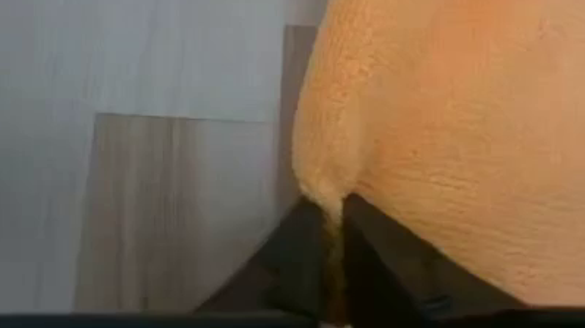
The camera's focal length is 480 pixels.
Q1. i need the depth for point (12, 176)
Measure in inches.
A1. 3.9 in

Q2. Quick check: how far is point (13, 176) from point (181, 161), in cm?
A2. 3.5 cm

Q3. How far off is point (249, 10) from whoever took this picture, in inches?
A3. 4.4 in

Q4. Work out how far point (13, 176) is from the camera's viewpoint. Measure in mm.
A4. 98 mm

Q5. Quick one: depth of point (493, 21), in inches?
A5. 4.7 in

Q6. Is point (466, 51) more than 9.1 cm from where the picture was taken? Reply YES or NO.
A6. YES

